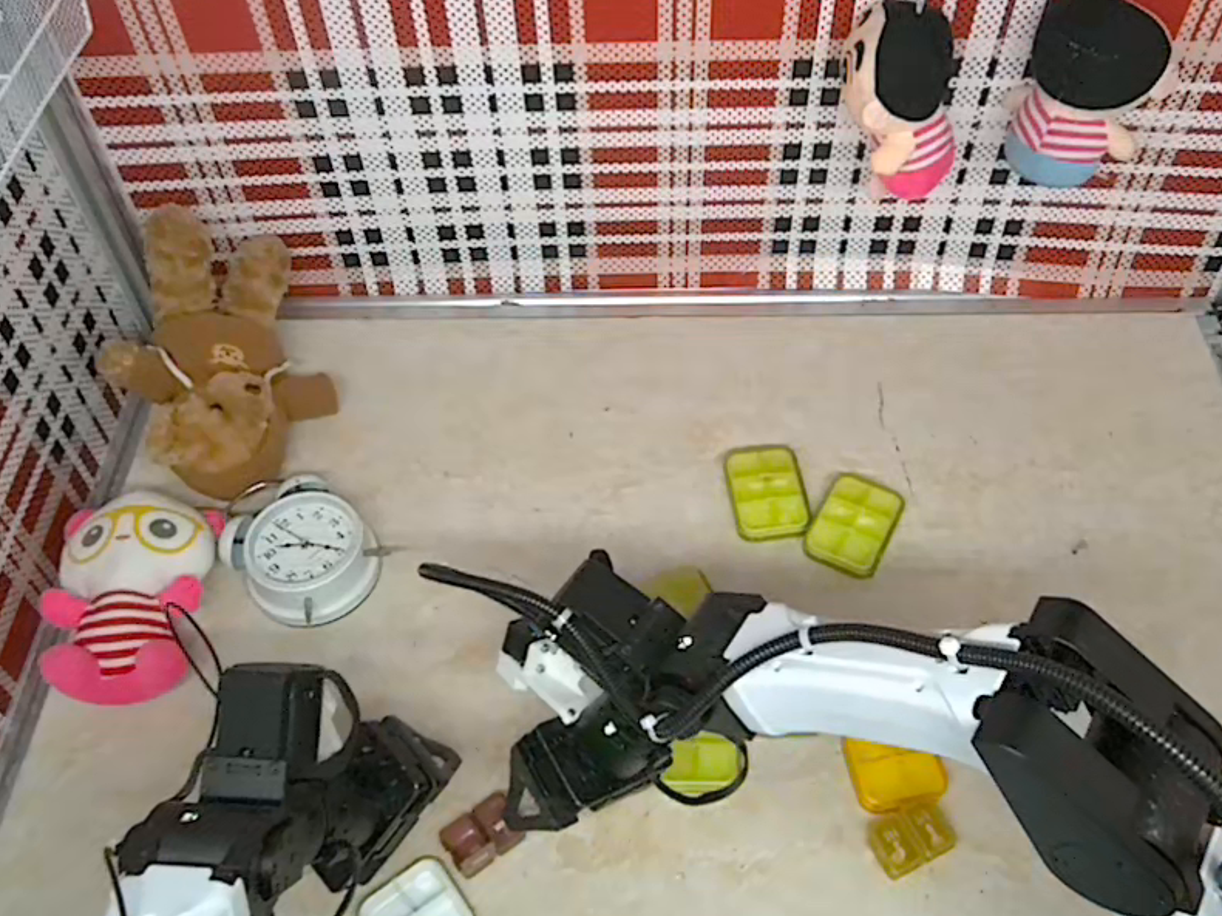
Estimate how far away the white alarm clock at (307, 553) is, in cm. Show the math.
True size ≈ 13.7 cm
Endpoints: (307, 479), (307, 627)
Apparent size = 627 - 479 = 148 px
Focal length ≈ 1130 px
Depth = focal length × true size / apparent size = 1130 × 13.7 / 148 = 104.6 cm
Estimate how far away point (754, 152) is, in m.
1.144
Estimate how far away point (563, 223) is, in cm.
122.4
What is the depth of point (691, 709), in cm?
66.5
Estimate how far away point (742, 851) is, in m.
0.867
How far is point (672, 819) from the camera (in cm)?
88.9
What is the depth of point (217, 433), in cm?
101.5
